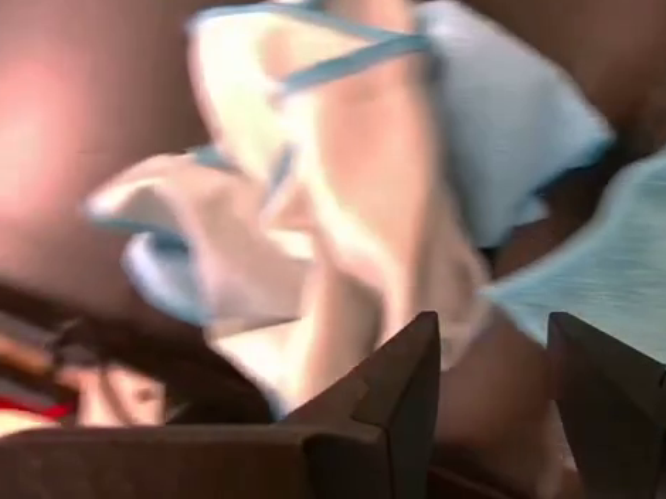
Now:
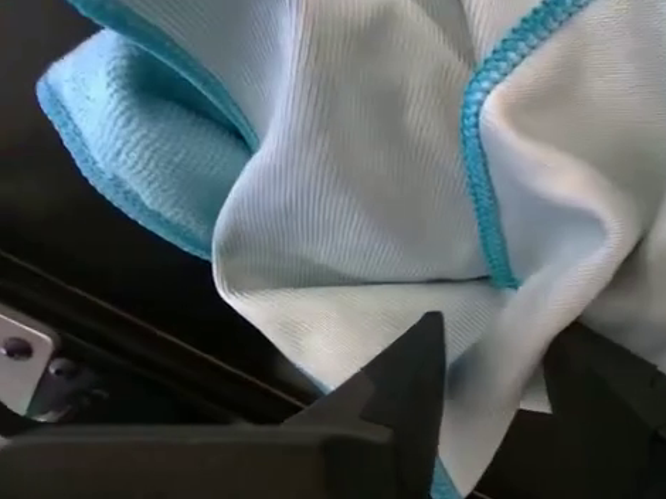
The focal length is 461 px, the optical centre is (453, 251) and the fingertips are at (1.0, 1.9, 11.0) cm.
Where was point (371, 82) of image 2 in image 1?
[222, 219]
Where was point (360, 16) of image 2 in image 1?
[210, 198]
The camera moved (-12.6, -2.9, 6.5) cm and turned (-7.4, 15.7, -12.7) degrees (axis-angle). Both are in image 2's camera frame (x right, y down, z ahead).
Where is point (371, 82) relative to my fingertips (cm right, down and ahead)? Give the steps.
Match in image 1: (222, 219)
Lens distortion: small
With the camera's turn undone = (222, 219) rotated by (7.4, -15.7, 12.7) degrees = (49, 66)
Parallax in x = 49 - 371 = -322 px
Pixels from centre = 49 - 453 = -404 px
Depth = (focal length * move right - pixels from centre * move ahead) / parallax = (461 * (-12.6) - (-404) * 6.5) / (-322) = (-5808.6 - (-2626)) / (-322) = -3182.6 / (-322) = 9.9 cm
Right of the camera = (x - centre x) * depth / focal length = (371 - 453) * 9.9 / 461 = -1.8 cm
Down from the camera = (y - centre y) * depth / focal length = (82 - 251) * 9.9 / 461 = -3.6 cm
Offset = (right, down, depth) - fingertips = (-1.8, -3.6, 9.9) - (1.0, 1.9, 11.0) = (-2.8, -5.5, -1.1) cm
Would closing now pinch that exact spot? no
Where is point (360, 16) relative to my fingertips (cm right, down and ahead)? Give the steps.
Match in image 1: (210, 198)
Lens distortion: small
With the camera's turn undone = (210, 198) rotated by (7.4, -15.7, 12.7) degrees = (35, 35)
Parallax in x = 35 - 360 = -325 px
Pixels from centre = 35 - 453 = -418 px
Depth = (focal length * move right - pixels from centre * move ahead) / parallax = (461 * (-12.6) - (-418) * 6.5) / (-325) = (-5808.6 - (-2717)) / (-325) = -3091.6 / (-325) = 9.5 cm
Right of the camera = (x - centre x) * depth / focal length = (360 - 453) * 9.5 / 461 = -1.9 cm
Down from the camera = (y - centre y) * depth / focal length = (16 - 251) * 9.5 / 461 = -4.8 cm
Offset = (right, down, depth) - fingertips = (-1.9, -4.8, 9.5) - (1.0, 1.9, 11.0) = (-2.9, -6.7, -1.5) cm
Would closing now pinch that exact spot? no
